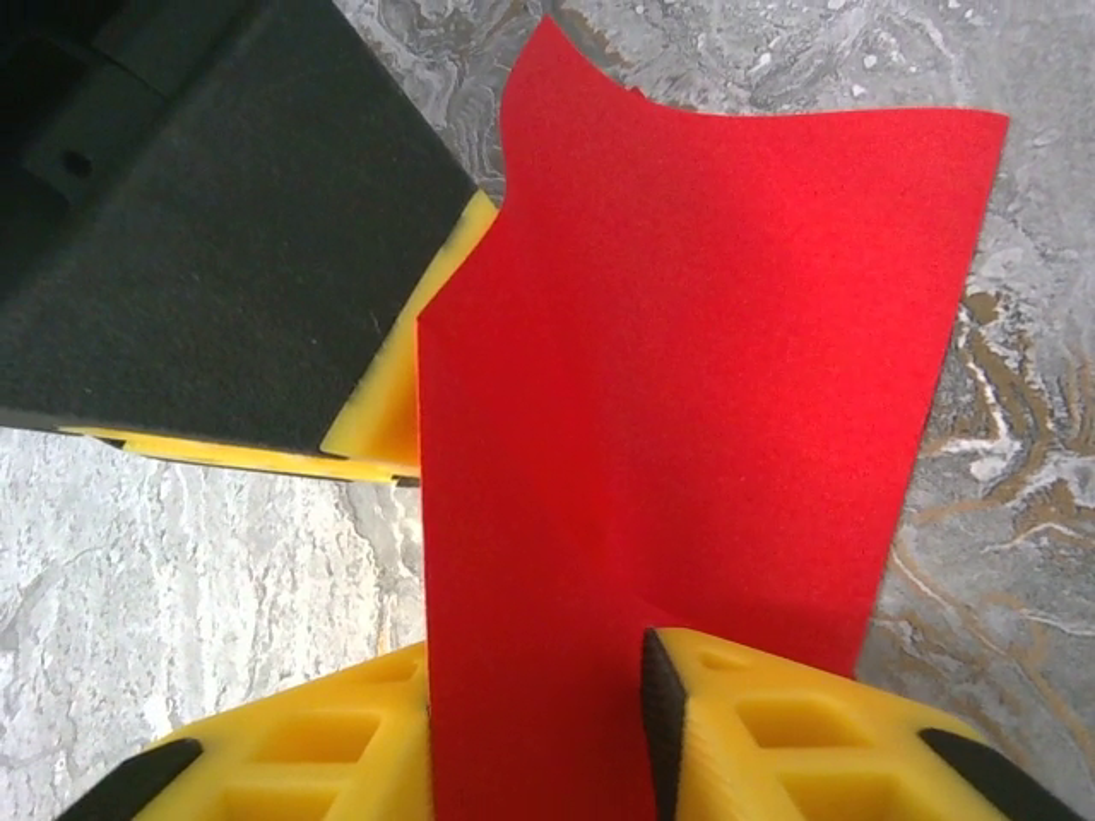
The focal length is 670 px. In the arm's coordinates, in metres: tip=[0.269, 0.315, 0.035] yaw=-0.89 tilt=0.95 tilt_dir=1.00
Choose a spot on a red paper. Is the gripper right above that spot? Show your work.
Red paper: at (681, 354)
Going straight down, the gripper lands at: (557, 664)
Offset right in the picture ≈ 0.020 m
Offset up in the picture ≈ 0.052 m
Picture right, in the arm's axes = (cos(yaw), sin(yaw)) = (cos(-0.89), sin(-0.89)) = (0.629, -0.777)
Picture up, in the arm's axes = (-sin(yaw), cos(yaw)) = (0.777, 0.629)
Move = offset right * picture right + offset up * picture up = 0.020 * (0.629, -0.777) + 0.052 * (0.777, 0.629) = (0.053, 0.017) m
Target = tip + move = (0.269, 0.315) + (0.053, 0.017) = (0.322, 0.332) m
Length of the move = sqrt(0.053^2 + 0.017^2) = 0.056 m
Lined up (within 0.02 m)? 0.056 >= 0.02, so no
